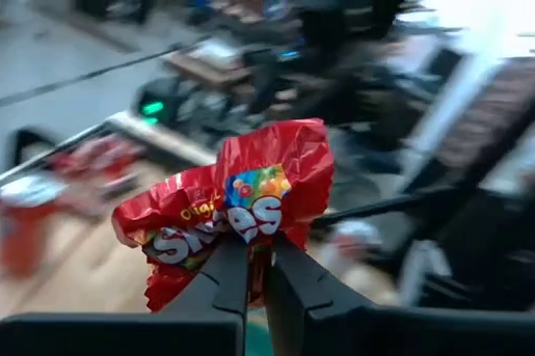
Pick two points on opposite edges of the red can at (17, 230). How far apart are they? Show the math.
True span ≈ 12.2 cm
Edges: (5, 270), (35, 174)
Apparent span = √((35 − 5)² + (270 − 174)²) = 101 px
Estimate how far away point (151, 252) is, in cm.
10.8
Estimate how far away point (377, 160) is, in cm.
301.1
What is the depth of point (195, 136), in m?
2.914
